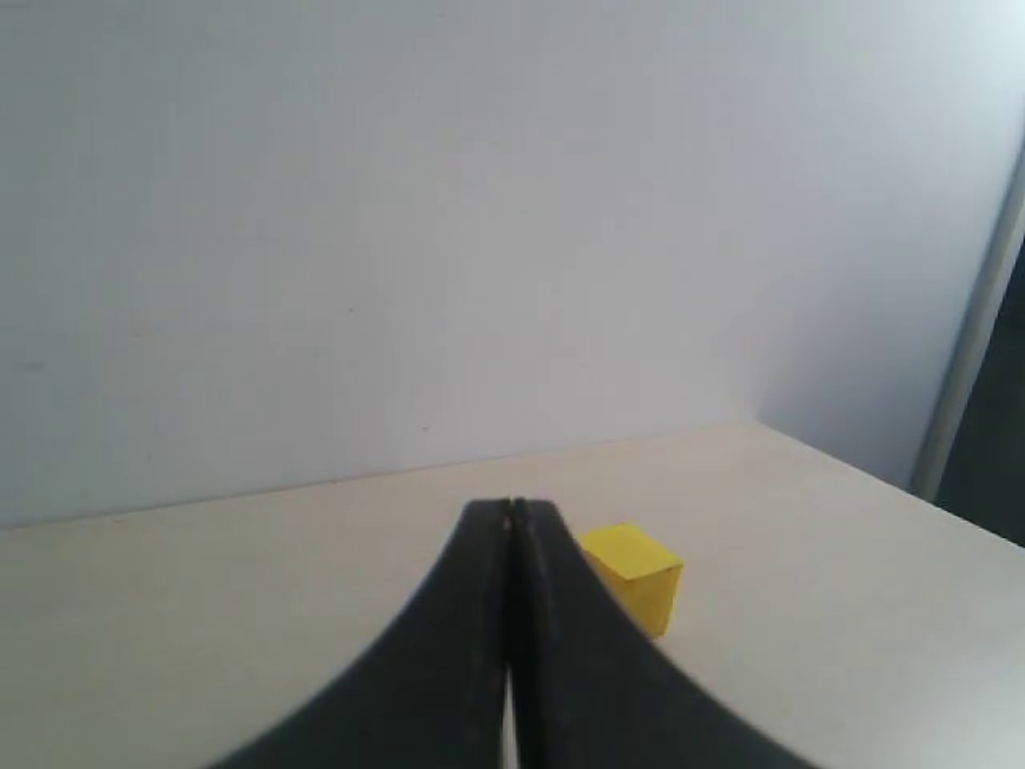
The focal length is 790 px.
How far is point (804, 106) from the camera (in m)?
0.854
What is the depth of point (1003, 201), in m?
1.106
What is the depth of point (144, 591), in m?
0.538
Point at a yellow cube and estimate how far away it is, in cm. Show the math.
Location: (636, 574)
Edges: (604, 527), (674, 609)
Size in pixels = √((674 - 604)² + (609 - 527)²) = 108 px
Actual size ≈ 7.2 cm
Distance from the camera = focal length · actual size / size in pixels = 790 · 7.2 / 108 = 52.7 cm
